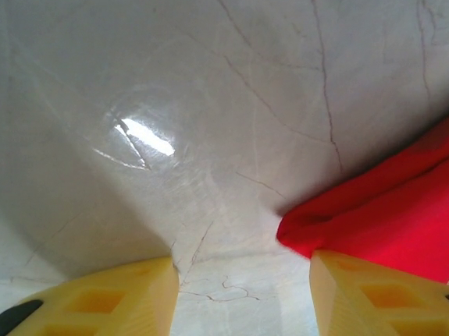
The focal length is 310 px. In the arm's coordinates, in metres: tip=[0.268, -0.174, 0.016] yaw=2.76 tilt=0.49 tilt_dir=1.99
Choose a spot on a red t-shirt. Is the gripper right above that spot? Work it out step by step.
Red t-shirt: at (401, 220)
Where the gripper would land: (242, 263)
Gap right in the picture ~ 0.040 m
Gap up in the picture ~ 0.020 m
Picture right, in the arm's axes = (cos(yaw), sin(yaw)) = (cos(2.76), sin(2.76)) = (-0.928, 0.372)
Picture up, in the arm's axes = (-sin(yaw), cos(yaw)) = (-0.372, -0.928)
Move = gap right * picture right + gap up * picture up = 0.040 * (-0.928, 0.372) + 0.020 * (-0.372, -0.928) = (-0.045, -0.004) m
Goal = tip + move = (0.268, -0.174) + (-0.045, -0.004) = (0.223, -0.178) m
Length of the move = sqrt((-0.045)**2 + (-0.004)**2) = 0.045 m
Lined up (within 0.02 m)? 0.045 >= 0.02, so no
